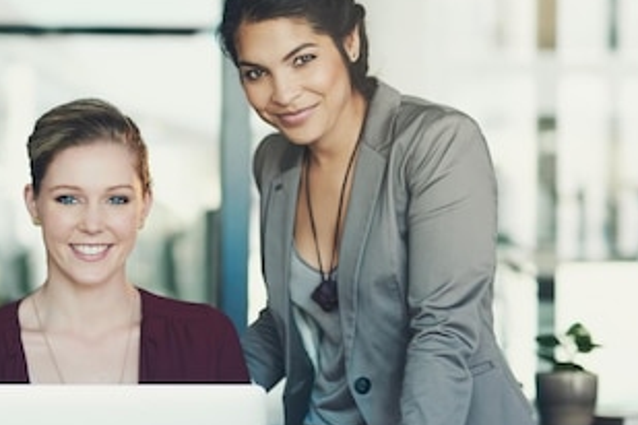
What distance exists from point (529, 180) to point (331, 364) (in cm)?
177

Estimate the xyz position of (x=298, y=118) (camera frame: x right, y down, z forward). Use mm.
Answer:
(-34, -154, 2925)

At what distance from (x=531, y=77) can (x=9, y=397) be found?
9.16 ft

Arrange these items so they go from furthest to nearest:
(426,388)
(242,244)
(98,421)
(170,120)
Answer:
(170,120), (242,244), (426,388), (98,421)

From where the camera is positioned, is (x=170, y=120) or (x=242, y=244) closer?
(x=242, y=244)

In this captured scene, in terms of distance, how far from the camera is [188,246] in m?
6.86

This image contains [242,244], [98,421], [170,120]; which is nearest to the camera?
[98,421]

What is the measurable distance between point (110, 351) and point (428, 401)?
0.50 m

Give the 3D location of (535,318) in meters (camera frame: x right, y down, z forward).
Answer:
(0.56, 0.27, 4.64)

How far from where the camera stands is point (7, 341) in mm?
2736

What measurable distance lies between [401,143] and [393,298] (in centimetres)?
26

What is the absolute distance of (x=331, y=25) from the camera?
9.61ft

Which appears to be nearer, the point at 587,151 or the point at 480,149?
the point at 480,149

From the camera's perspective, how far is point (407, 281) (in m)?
2.99

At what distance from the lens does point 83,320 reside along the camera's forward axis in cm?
279

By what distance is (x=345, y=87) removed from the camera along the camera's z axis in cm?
300

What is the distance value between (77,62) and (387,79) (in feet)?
12.0

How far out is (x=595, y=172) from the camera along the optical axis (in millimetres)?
4763

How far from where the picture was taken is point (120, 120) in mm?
2862

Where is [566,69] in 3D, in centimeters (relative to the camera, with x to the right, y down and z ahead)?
(65, -38, 474)

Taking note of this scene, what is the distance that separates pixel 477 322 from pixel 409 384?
0.17m

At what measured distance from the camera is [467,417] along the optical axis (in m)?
2.98

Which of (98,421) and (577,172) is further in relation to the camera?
(577,172)
